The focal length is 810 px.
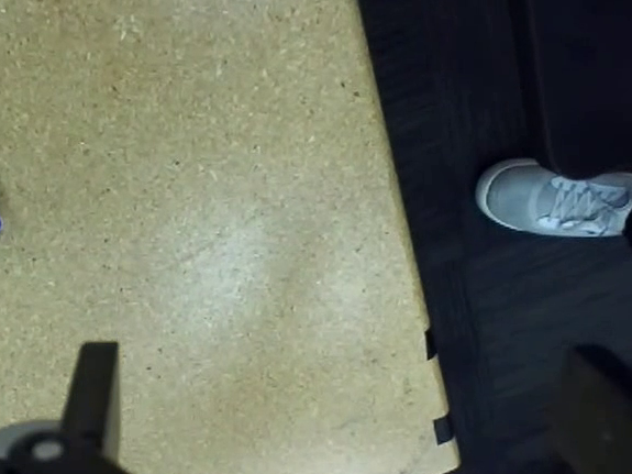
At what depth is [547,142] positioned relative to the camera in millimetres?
373

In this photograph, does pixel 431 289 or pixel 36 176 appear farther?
pixel 431 289

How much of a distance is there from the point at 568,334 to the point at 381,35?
70.7cm

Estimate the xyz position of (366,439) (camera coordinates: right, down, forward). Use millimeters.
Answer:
(29, 122, 490)

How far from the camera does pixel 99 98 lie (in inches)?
14.62

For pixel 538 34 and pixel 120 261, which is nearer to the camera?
pixel 538 34

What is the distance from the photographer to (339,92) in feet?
1.337

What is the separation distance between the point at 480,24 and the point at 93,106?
41.38 inches

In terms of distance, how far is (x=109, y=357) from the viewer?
144mm

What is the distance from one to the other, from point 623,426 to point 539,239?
1412 mm

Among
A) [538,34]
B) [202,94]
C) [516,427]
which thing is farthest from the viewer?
[516,427]

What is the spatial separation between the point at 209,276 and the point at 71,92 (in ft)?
0.388

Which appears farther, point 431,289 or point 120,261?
point 431,289

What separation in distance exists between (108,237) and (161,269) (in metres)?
0.033

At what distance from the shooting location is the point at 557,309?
62.42 inches

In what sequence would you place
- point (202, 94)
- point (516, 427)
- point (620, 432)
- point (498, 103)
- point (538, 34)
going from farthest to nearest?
1. point (516, 427)
2. point (498, 103)
3. point (202, 94)
4. point (538, 34)
5. point (620, 432)

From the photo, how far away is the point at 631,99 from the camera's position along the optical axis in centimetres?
37.7

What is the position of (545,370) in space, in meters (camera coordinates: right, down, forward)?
(0.435, 0.258, 1.629)

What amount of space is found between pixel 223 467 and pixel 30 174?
20.9 centimetres

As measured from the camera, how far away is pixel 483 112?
1.386 meters

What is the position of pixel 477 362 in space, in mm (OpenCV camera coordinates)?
(299, 238, 1576)

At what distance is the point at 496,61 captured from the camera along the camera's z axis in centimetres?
135.7

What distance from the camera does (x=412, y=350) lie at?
1.560 feet
